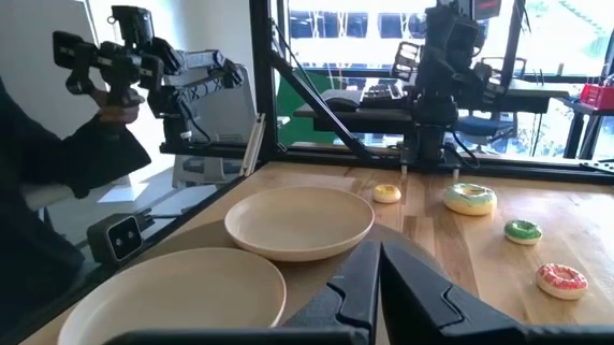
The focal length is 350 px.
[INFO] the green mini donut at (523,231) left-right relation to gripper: right
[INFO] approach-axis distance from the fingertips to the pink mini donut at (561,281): 21.9 cm
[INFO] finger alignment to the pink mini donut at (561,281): right: 21.8 cm, down: 16.0 cm
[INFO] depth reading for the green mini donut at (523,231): 47.5 cm
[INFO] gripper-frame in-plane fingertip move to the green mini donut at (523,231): right: 22.9 cm, down: 15.8 cm
